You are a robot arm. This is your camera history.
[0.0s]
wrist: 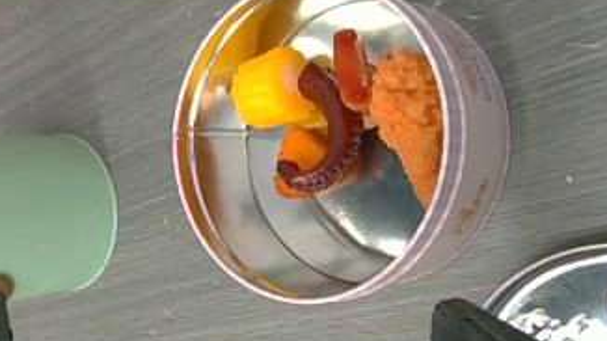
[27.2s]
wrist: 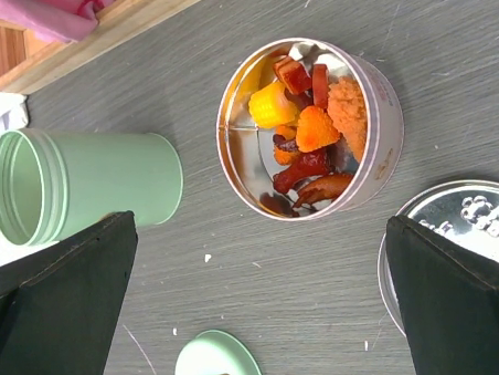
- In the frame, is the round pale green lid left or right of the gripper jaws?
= left
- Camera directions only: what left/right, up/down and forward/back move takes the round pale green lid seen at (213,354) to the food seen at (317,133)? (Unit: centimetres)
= 9.1 to the right; 21.1 up; 9.9 back
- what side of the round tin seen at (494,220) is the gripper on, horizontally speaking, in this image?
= left
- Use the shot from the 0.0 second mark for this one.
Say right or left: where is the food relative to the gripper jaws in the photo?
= right
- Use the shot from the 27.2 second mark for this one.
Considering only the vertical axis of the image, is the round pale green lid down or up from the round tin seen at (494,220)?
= down
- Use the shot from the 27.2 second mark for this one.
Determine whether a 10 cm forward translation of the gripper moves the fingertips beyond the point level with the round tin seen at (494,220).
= yes
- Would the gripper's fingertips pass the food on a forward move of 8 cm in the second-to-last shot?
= no
